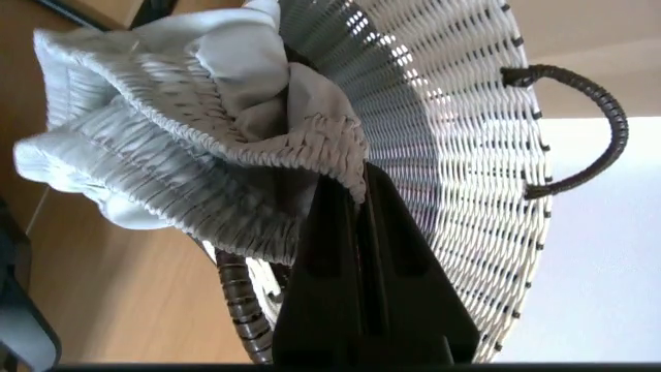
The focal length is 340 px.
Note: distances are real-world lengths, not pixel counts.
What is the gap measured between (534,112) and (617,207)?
0.460 meters

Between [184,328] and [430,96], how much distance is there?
24.09 inches

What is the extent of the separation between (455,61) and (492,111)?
70 millimetres

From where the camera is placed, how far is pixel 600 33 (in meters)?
0.529

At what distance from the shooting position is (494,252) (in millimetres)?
427

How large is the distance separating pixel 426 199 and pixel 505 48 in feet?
0.803

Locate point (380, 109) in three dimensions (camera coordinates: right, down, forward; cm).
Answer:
(7.8, -12.4, 52.1)

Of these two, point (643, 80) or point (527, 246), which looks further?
point (643, 80)

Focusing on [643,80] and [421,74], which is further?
[643,80]

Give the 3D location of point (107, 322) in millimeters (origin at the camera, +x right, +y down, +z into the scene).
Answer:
(-389, 235, 577)

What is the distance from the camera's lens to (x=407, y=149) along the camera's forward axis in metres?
0.517

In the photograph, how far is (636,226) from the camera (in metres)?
0.604

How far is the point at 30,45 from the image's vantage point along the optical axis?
0.467m

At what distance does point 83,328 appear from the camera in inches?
22.00

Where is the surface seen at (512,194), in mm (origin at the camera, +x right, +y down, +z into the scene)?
(221, 8, 403)

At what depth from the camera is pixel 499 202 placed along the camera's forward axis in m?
0.420

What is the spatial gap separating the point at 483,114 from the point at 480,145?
4.2cm

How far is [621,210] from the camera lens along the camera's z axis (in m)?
0.627

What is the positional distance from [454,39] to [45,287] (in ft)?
2.238

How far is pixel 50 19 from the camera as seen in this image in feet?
1.539

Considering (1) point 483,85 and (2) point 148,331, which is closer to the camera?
(1) point 483,85
